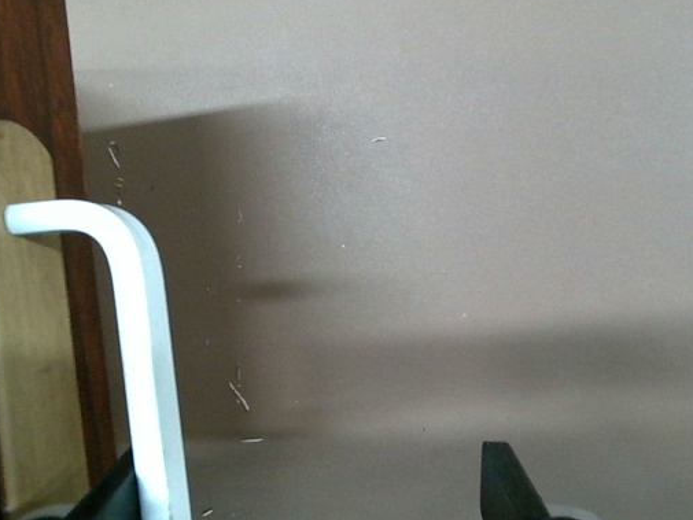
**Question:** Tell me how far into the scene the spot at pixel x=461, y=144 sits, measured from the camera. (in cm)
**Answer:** 25.6

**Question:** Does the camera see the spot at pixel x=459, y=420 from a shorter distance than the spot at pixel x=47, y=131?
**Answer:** No.

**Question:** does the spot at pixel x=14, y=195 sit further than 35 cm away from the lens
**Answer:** No.

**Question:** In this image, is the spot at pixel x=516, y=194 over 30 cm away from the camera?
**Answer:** No.

